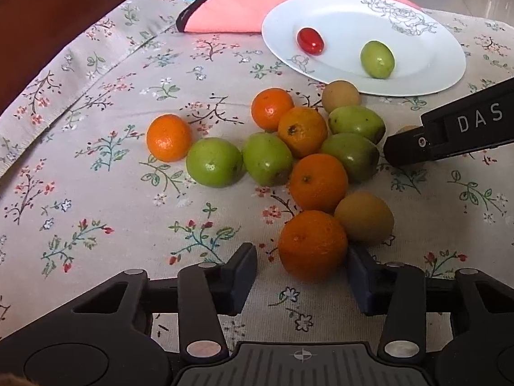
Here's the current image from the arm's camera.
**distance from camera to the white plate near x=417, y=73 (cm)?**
29 cm

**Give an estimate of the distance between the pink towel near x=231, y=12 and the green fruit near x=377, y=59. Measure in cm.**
17 cm

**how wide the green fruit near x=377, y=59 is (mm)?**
29 mm

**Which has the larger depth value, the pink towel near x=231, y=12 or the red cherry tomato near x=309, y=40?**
the pink towel

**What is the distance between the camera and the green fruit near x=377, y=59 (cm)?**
26 cm

